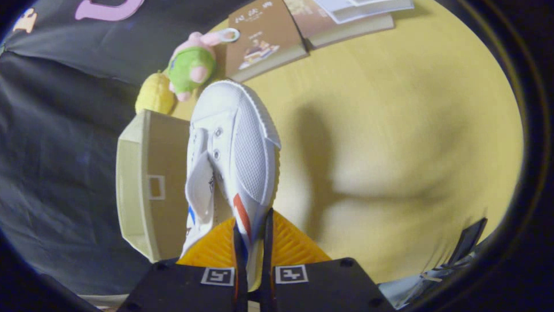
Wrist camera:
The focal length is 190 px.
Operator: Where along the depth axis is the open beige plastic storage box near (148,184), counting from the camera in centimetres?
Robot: 21.7
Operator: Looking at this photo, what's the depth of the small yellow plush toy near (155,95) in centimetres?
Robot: 44.8
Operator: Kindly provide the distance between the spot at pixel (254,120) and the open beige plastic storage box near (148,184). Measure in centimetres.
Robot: 20.9
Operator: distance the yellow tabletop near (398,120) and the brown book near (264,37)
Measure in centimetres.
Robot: 29.1
